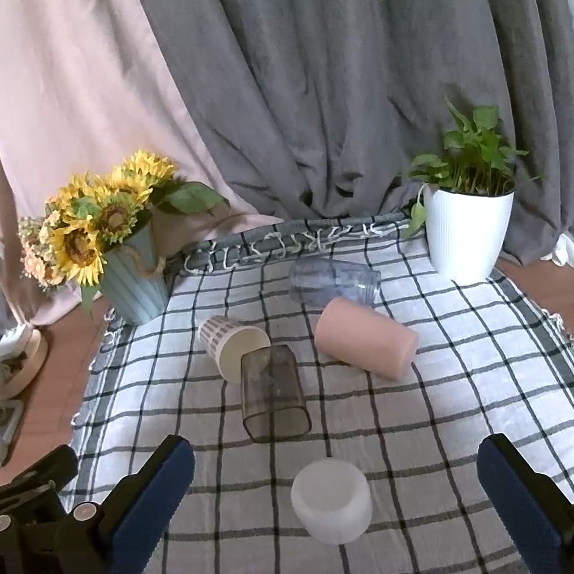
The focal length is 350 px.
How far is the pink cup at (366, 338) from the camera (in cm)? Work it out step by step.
Real size ≈ 6.5 cm
Edge pixels: (355, 365), (377, 312)
Size in the image = √((377 − 355)² + (365 − 312)²) = 57 px
Depth = focal length × real size / size in the image = 350 × 6.5 / 57 = 39.9 cm
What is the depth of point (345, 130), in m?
0.50
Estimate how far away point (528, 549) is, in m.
0.07
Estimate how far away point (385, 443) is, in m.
0.35
